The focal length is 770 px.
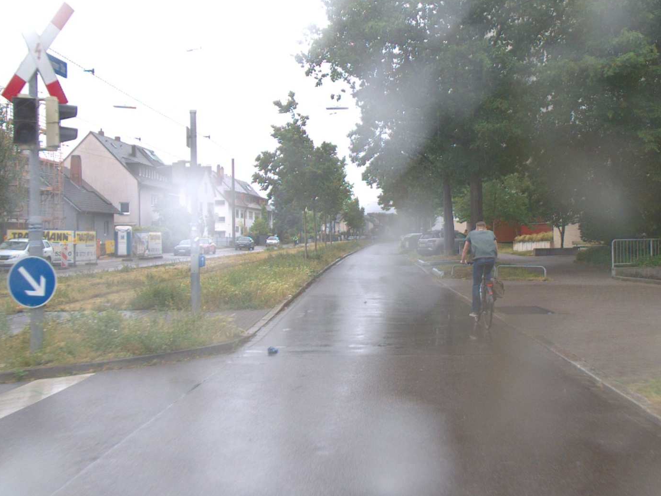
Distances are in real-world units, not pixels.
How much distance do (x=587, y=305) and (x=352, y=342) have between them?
262 inches

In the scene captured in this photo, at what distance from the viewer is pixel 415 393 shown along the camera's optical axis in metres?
7.45

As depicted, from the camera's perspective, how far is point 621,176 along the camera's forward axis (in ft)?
86.2

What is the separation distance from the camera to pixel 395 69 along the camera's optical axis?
97.8 feet

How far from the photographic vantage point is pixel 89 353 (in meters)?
9.28

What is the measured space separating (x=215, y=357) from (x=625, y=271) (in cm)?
1867

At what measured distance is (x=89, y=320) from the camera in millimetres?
11221

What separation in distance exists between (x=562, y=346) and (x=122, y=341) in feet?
18.4

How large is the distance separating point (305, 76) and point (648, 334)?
70.9ft

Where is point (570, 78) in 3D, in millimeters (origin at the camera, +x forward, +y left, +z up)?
(24270, -7737, 5217)

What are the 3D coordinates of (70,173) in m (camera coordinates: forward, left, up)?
(9.74, 3.19, 0.88)

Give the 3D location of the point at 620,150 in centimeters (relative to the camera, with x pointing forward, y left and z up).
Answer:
(2691, -1040, 333)

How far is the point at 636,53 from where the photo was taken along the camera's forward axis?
73.9 ft

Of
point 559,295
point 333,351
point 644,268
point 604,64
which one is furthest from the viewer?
point 644,268

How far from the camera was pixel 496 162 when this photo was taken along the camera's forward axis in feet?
92.0

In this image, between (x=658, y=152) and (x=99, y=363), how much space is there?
22510mm

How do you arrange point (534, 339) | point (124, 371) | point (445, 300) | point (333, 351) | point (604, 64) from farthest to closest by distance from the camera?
point (604, 64) → point (445, 300) → point (534, 339) → point (333, 351) → point (124, 371)

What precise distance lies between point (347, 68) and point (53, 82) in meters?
17.1

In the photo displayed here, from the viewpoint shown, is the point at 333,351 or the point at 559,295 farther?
the point at 559,295

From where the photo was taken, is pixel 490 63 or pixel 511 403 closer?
pixel 511 403

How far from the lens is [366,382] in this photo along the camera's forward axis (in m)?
7.95

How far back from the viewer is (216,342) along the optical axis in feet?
34.7

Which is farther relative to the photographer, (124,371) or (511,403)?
(511,403)
